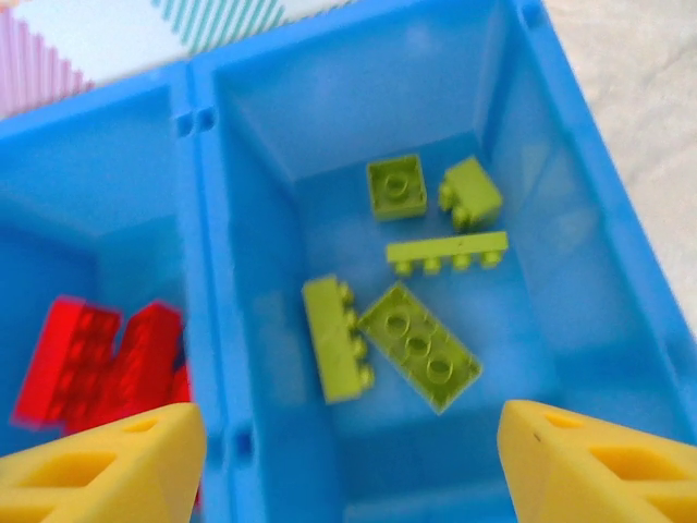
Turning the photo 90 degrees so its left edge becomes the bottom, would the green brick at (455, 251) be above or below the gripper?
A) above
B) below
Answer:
A
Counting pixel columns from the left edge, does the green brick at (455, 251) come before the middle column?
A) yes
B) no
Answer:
B
